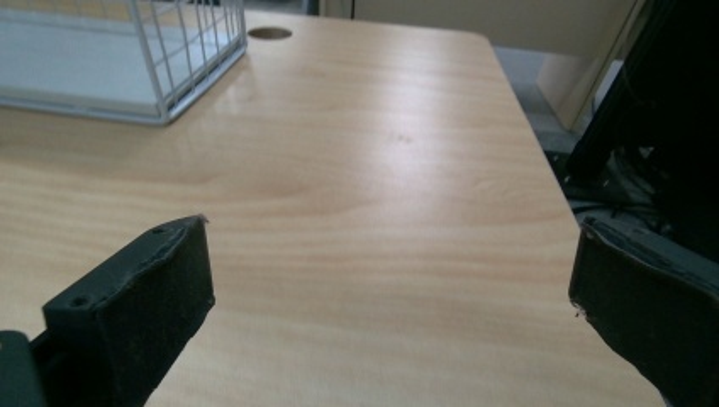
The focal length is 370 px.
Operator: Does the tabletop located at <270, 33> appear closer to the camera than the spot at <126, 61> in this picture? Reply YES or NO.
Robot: NO
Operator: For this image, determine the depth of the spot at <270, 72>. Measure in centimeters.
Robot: 32.4cm
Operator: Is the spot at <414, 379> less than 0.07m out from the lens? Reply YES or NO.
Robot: NO
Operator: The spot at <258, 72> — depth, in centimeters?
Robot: 32.3cm
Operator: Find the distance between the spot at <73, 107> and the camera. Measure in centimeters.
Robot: 25.0cm
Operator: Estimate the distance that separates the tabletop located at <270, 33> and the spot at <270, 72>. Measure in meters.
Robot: 0.111m
